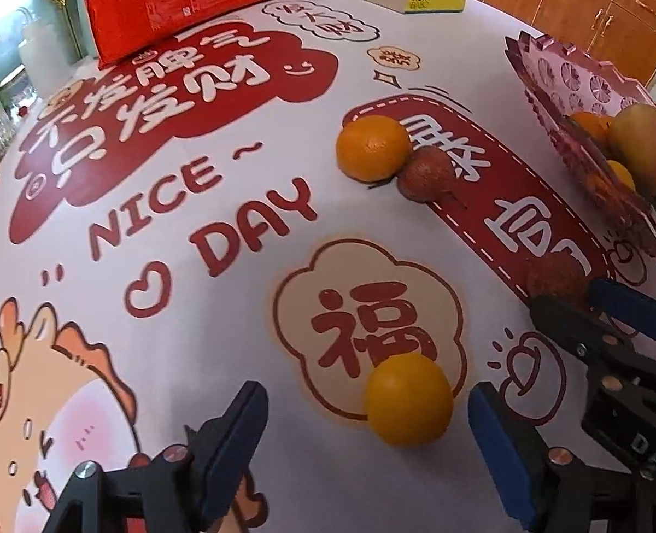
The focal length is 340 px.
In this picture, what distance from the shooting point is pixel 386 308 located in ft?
0.479

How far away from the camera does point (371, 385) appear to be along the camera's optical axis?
0.111 metres

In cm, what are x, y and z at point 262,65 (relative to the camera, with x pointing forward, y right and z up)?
(26.2, -6.3, 18.3)

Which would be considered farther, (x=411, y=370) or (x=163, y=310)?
(x=163, y=310)

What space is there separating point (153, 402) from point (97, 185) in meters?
0.161

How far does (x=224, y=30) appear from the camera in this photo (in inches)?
12.74

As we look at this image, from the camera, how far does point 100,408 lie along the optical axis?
12.1cm

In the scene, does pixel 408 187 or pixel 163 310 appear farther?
pixel 408 187

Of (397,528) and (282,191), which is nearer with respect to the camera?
(397,528)

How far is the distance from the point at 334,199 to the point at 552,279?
117 mm

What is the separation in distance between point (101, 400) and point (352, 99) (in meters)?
0.246

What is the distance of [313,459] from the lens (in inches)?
4.50

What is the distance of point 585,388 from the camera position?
123 millimetres

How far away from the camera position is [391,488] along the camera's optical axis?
0.108 metres

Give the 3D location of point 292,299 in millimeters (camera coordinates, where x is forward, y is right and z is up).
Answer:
(148, -16, -15)

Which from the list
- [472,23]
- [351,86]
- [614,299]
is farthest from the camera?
[472,23]

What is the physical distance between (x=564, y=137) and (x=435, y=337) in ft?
0.396

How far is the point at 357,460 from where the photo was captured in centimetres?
11.4

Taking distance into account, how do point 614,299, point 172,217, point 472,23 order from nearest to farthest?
point 614,299 → point 172,217 → point 472,23

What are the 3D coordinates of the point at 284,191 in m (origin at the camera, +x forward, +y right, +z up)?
(0.181, -0.024, 0.041)

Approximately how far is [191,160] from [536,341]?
0.223 meters

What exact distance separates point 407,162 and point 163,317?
0.466 feet

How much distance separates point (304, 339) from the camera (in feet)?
0.456
